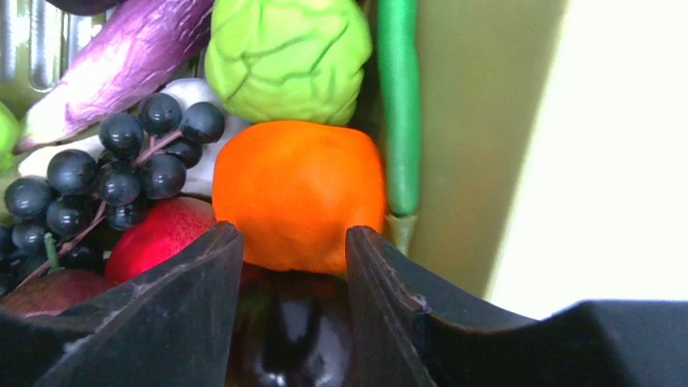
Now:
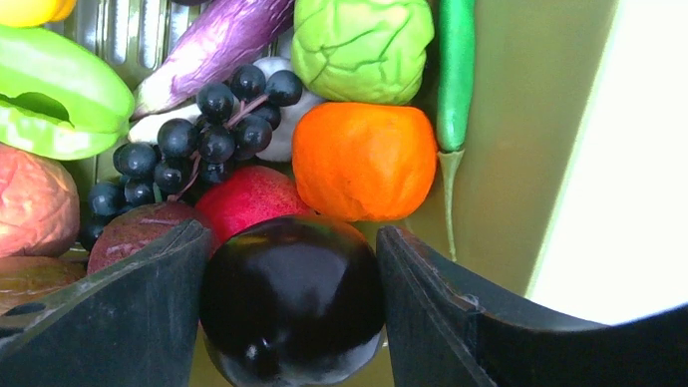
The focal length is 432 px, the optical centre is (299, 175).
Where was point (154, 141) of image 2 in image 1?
[44, 176]
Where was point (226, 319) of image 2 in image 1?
moved
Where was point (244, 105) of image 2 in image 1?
[155, 140]
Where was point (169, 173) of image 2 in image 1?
[64, 214]
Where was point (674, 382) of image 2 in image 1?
on the gripper
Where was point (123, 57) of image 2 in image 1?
[12, 74]
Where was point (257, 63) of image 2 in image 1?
[168, 88]
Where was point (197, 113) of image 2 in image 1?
[100, 146]
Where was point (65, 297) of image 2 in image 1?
on the gripper
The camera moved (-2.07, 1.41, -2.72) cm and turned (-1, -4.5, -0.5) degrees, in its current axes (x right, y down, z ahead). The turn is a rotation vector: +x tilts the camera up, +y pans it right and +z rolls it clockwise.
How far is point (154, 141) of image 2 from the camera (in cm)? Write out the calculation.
In image 1: (44, 176)
Lens distortion: small
Corrected for the turn = (44, 176) rotated by (1, 4.5, 0.5) degrees = (88, 167)
Parallax in x = 88 − 154 = -66 px
Pixels from centre = 88 − 299 = -211 px
Depth = (focal length × move right − pixels from centre × move ahead) ÷ parallax = (432 × (-2.07) − (-211) × (-2.72)) ÷ (-66) = (-894.24 − 573.92) ÷ (-66) = -1468.16 ÷ (-66) = 22.2 cm
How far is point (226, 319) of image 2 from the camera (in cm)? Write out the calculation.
In image 1: it moved, so can't triangulate
Estimated depth ≈ 11.3 cm
